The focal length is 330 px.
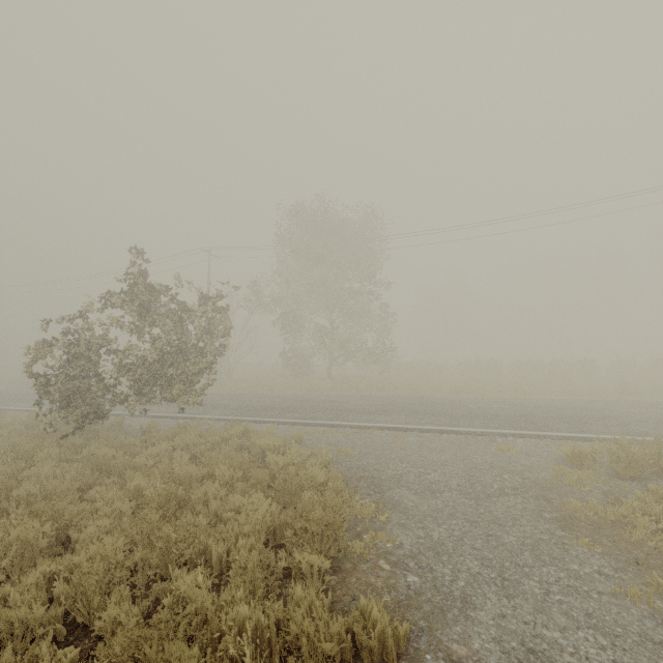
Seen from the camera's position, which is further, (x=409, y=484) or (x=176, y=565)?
(x=409, y=484)

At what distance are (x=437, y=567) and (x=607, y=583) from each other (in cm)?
195

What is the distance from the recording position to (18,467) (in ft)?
22.9

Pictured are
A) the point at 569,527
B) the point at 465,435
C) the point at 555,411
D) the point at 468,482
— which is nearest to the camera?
the point at 569,527

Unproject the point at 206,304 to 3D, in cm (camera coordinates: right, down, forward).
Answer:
(-484, -106, 1286)

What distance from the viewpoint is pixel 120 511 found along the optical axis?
5727 millimetres

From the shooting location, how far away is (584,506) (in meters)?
5.75

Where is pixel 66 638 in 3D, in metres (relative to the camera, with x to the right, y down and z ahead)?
(-2.71, 3.15, 3.40)

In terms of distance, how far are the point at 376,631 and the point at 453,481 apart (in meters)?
4.30

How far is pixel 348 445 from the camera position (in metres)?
9.27

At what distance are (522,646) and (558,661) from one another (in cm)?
29

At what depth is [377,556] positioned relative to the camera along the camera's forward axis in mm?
4602

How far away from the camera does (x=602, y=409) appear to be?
1188 cm

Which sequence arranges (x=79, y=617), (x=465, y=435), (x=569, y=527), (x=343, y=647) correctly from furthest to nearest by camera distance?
(x=465, y=435)
(x=569, y=527)
(x=79, y=617)
(x=343, y=647)

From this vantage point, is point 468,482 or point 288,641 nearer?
point 288,641

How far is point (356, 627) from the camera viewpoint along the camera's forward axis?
3.27 meters

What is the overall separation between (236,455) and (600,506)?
7.22 metres

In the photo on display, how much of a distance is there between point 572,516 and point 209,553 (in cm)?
577

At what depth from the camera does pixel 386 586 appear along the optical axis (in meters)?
4.02

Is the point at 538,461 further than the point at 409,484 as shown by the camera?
Yes

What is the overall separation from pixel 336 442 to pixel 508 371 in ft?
74.5
